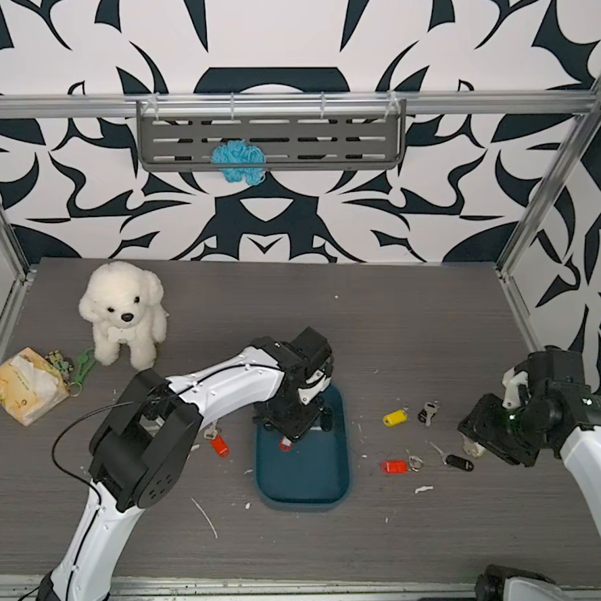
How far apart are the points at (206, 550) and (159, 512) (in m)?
0.102
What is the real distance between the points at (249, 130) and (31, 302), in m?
0.646
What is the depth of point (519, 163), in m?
1.058
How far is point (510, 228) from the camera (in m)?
1.185
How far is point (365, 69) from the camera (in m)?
0.920
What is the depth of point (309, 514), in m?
0.862
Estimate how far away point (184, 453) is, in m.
0.552
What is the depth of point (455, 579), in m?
0.807
